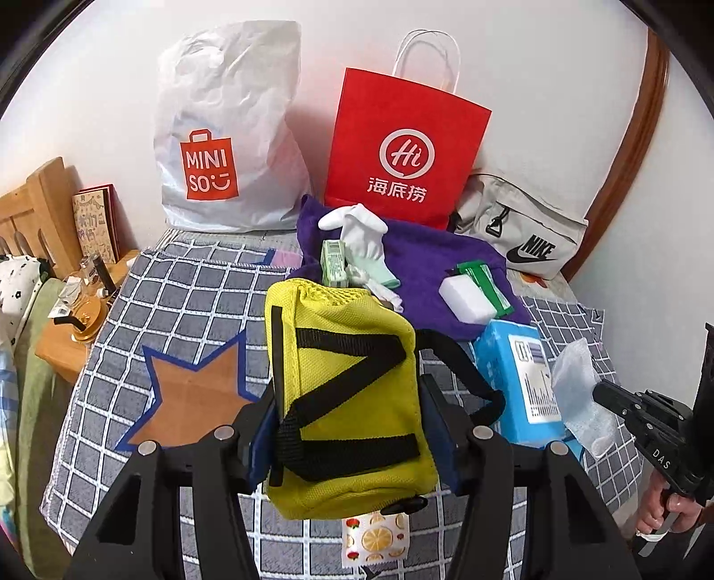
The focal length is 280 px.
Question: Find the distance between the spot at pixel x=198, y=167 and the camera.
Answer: 11.2 in

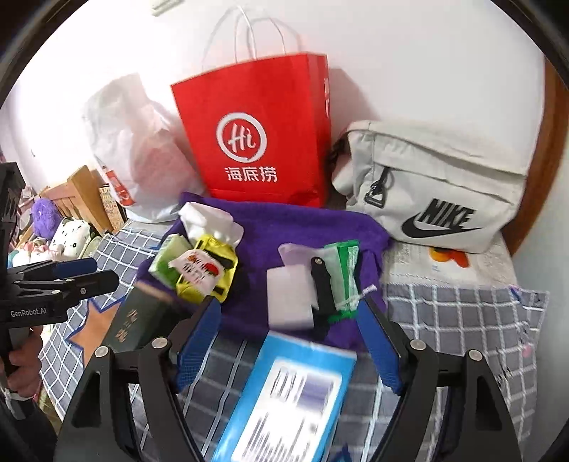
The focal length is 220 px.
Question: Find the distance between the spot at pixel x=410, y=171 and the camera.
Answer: 10.1 in

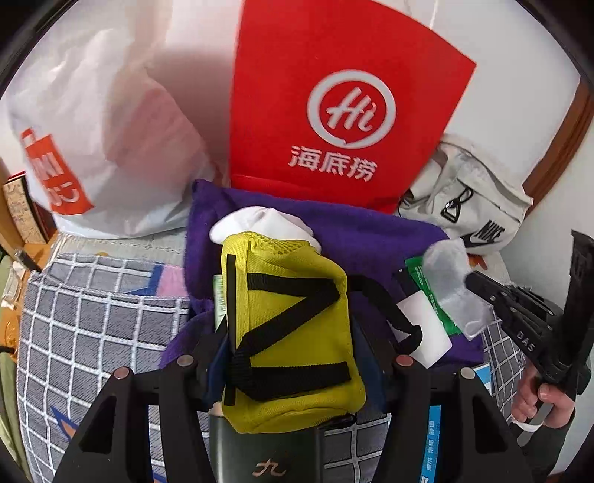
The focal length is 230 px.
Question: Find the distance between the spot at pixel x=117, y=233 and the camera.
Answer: 7.7 in

